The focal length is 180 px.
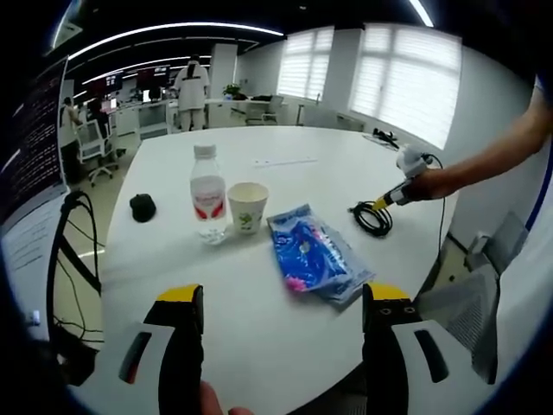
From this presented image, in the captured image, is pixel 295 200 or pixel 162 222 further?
pixel 295 200

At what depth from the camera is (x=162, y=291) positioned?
0.217 metres

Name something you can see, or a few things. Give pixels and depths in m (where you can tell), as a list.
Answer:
- water bottle [207,192]
- white bench [285,147]: 0.819 m

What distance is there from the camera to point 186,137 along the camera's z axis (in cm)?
80.7

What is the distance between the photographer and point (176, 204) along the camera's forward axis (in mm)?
387

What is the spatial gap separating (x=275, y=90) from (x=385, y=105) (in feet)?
10.846

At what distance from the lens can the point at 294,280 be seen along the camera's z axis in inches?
10.12

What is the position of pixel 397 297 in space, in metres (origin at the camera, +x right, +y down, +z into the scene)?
(0.067, 0.052, 0.080)

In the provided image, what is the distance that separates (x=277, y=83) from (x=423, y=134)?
13.054 ft

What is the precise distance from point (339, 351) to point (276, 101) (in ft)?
12.138

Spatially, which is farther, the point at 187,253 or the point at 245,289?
the point at 187,253

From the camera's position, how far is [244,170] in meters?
0.567

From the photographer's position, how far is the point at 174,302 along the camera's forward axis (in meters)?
0.077

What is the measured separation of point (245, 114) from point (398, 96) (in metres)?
2.918

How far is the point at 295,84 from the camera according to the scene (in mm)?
3727

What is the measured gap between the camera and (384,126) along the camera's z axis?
7.503 ft

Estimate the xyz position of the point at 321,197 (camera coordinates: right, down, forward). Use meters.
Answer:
(0.110, -0.024, 0.498)

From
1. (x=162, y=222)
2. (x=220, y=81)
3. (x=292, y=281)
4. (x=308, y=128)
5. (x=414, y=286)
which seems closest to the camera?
(x=292, y=281)
